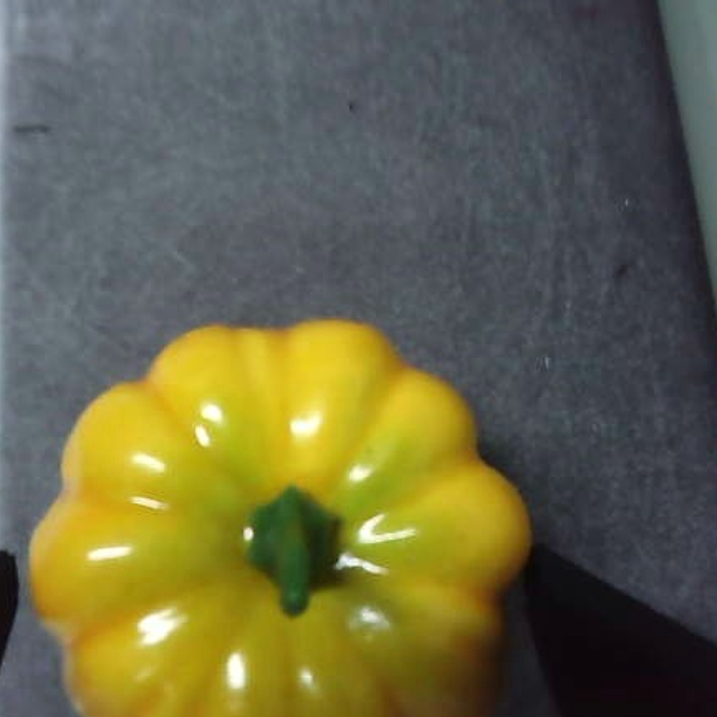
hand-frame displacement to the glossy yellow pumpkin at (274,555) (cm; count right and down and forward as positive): 0.0, -1.5, -1.7
